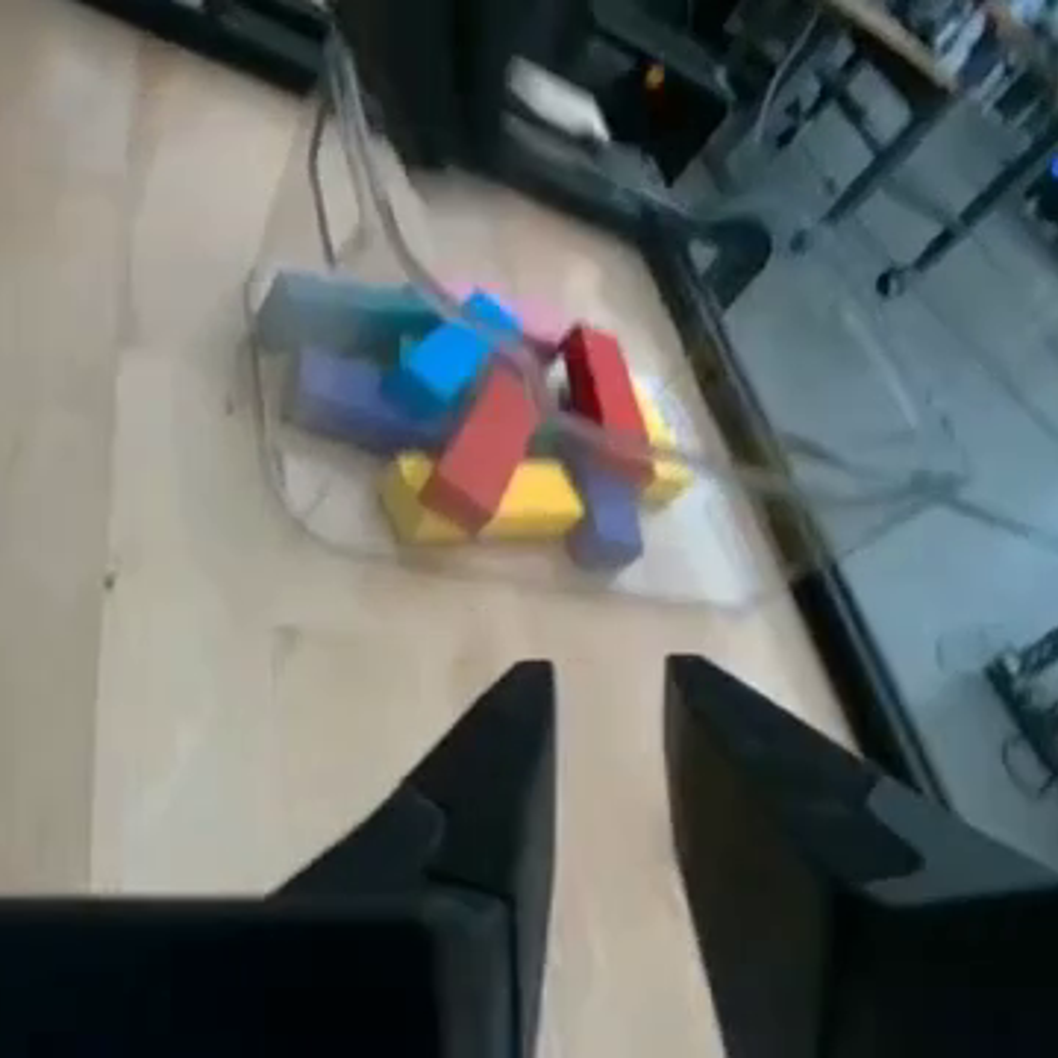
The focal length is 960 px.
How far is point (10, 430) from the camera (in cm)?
26.5
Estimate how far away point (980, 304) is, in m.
4.019
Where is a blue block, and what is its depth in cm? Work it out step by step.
Pixel: (339, 407)
Opposite edges: (296, 380), (447, 431)
Apparent span = sqrt((447 - 296)^2 + (431 - 380)^2) = 159 px
Physical span ≈ 5.3 cm
Distance from the camera = focal length * physical span / apparent span = 960 * 5.3 / 159 = 32.0 cm
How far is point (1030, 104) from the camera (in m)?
3.544
